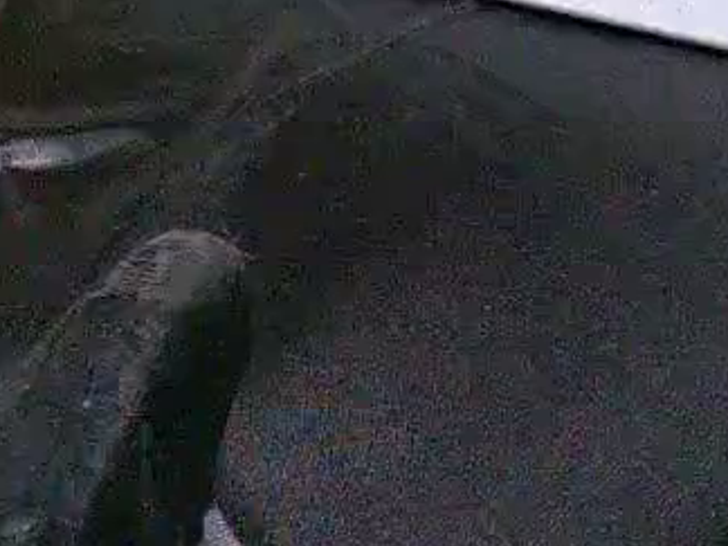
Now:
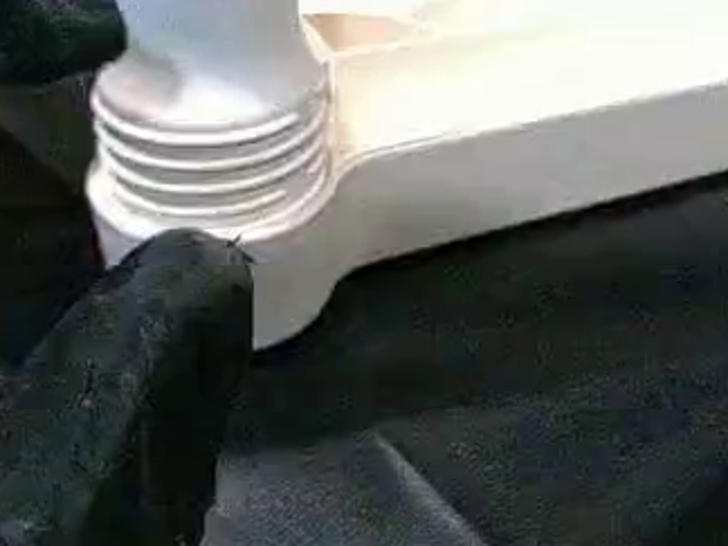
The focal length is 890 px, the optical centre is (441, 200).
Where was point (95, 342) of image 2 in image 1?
on the gripper
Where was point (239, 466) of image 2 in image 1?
hidden
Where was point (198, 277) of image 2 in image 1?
on the gripper
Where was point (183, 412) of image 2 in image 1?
on the gripper
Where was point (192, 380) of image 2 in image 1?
on the gripper
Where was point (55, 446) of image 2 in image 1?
on the gripper
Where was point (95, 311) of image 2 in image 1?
on the gripper
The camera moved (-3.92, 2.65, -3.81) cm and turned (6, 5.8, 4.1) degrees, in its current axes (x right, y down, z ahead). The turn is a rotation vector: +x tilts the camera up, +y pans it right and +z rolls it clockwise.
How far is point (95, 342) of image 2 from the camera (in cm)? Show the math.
In image 1: it moves with the camera, so can't triangulate
Estimated depth ≈ 7.4 cm
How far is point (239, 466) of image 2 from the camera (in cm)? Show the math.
In image 1: hidden, so can't triangulate
Estimated depth ≈ 18.0 cm
